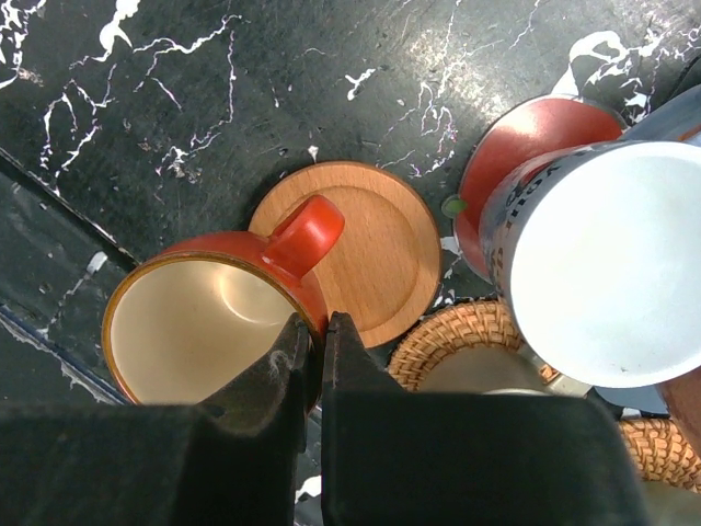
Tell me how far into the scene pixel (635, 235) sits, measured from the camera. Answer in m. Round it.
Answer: 0.13 meters
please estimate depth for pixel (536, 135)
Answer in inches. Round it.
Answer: 8 inches
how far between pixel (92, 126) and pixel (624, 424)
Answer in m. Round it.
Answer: 0.29 meters
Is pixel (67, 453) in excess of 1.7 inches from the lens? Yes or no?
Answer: No
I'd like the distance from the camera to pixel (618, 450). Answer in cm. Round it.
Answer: 3 centimeters
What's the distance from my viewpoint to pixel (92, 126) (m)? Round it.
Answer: 0.21 meters
